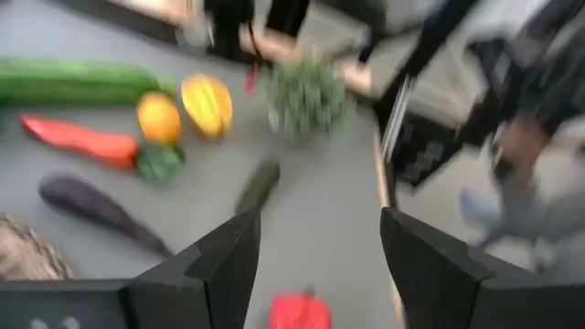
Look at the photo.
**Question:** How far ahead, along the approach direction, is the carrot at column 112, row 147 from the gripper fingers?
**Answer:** 25.5cm

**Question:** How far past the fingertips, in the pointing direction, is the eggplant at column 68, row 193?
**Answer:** 18.8cm

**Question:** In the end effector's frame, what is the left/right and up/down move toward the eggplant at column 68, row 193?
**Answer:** left 25.4cm / down 7.8cm

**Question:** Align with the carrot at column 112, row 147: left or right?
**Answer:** left

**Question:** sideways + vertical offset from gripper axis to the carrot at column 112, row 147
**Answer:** left 23.8cm / down 4.6cm

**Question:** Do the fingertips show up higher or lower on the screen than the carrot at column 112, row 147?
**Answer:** lower

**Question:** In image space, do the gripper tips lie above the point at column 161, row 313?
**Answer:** yes

